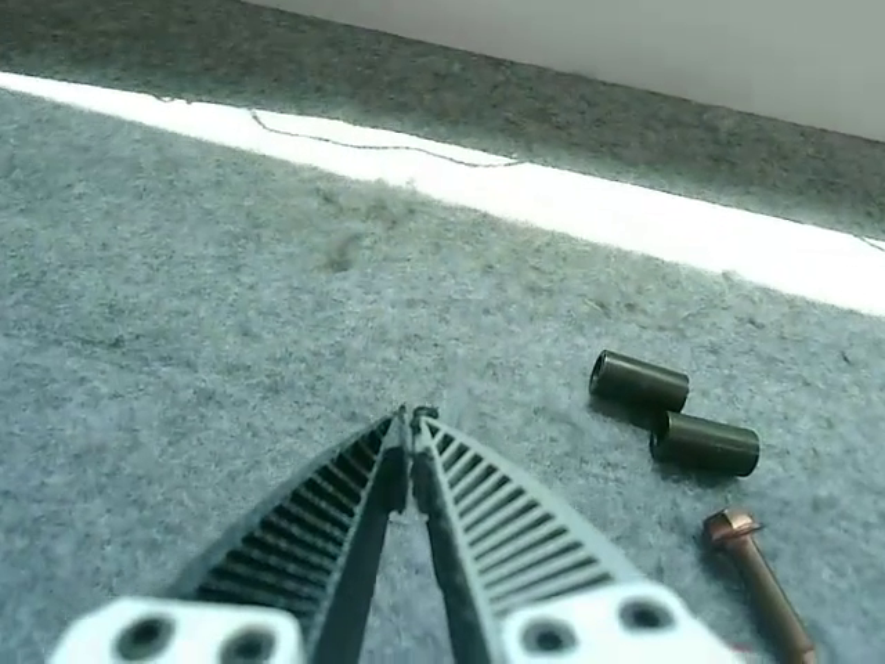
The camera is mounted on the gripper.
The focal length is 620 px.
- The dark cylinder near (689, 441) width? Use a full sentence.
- Width-wise, the dark cylinder near (689, 441) comes in at 0.7 inches.
